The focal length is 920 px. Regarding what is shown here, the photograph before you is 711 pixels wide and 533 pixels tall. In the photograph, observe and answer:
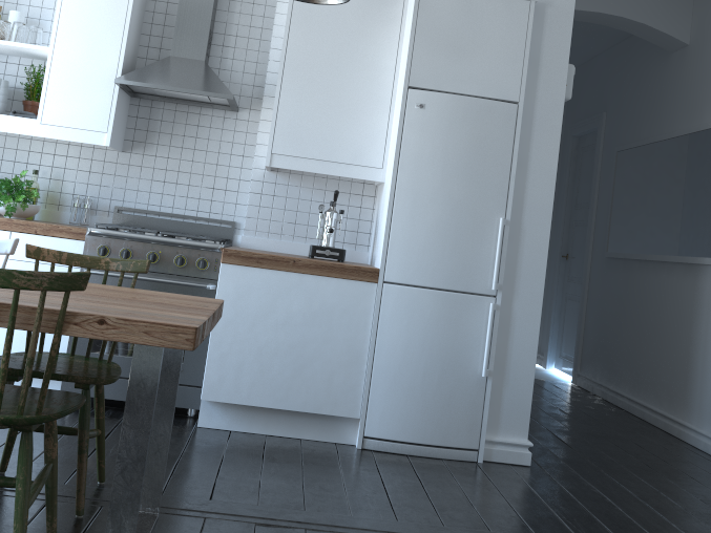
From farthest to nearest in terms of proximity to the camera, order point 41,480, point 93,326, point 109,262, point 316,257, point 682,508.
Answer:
point 316,257, point 682,508, point 109,262, point 41,480, point 93,326

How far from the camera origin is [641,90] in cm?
753

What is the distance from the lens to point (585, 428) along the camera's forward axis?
6.15 meters

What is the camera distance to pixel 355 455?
452cm

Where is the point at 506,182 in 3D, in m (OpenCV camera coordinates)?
(0.77, -0.43, 4.68)

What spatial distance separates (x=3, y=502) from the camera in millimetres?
3187

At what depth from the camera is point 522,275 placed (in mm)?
4779

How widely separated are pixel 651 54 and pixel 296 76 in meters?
3.75

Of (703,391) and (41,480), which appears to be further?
(703,391)

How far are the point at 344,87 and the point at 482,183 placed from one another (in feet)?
3.04

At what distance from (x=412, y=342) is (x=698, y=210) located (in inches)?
105

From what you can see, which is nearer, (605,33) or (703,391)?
(703,391)

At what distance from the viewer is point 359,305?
15.3 feet

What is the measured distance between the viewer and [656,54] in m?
7.26

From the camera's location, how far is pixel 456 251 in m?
4.65

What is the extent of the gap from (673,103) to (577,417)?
7.96 ft

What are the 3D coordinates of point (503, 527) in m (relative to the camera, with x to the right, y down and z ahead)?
(0.56, 0.98, 3.67)

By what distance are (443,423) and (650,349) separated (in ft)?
9.18

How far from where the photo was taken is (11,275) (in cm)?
235

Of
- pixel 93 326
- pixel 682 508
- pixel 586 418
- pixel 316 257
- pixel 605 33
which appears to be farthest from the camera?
pixel 605 33

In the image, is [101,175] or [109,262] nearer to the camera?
[109,262]

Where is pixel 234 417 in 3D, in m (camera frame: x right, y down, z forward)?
(-0.59, 0.73, 4.70)

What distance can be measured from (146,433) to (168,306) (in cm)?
49
